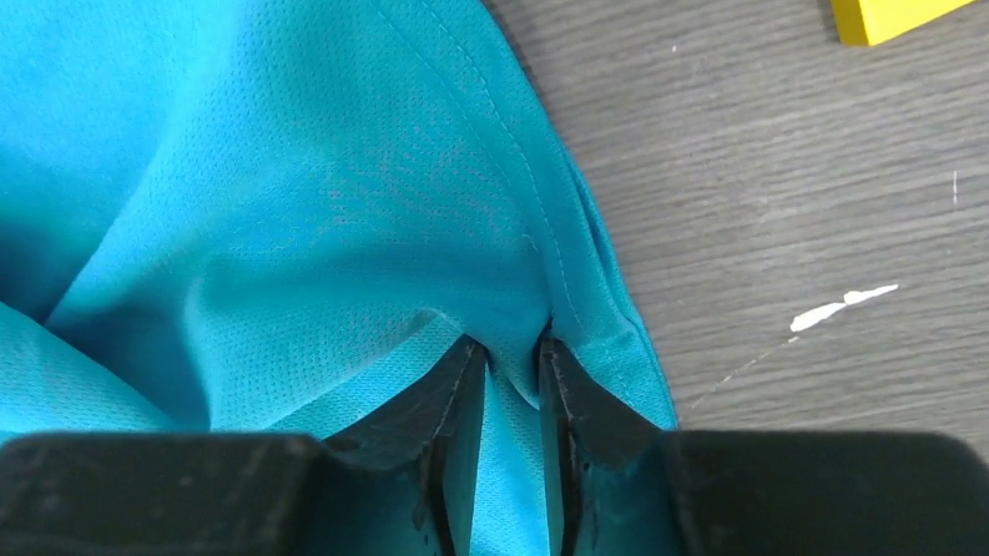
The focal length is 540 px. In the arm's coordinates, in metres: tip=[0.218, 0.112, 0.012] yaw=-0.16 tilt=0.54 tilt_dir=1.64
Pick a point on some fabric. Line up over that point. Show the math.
Fabric: at (291, 205)
Going straight down, the gripper lands at: (509, 349)
Gap right in the image ≈ -0.054 m
Gap up in the image ≈ 0.041 m
Image right, in the arm's axes = (cos(yaw), sin(yaw)) = (cos(-0.16), sin(-0.16)) = (0.987, -0.159)
Image up, in the arm's axes = (-sin(yaw), cos(yaw)) = (0.159, 0.987)
Move = gap right × image right + gap up × image up = -0.054 × (0.987, -0.159) + 0.041 × (0.159, 0.987) = (-0.047, 0.049) m
New position = tip + move = (0.218, 0.112) + (-0.047, 0.049) = (0.171, 0.161) m
Distance to move = √((-0.047)² + 0.049²) = 0.068 m
Lined up before moving (within 0.02 m)? 0.068 ≥ 0.02, so no
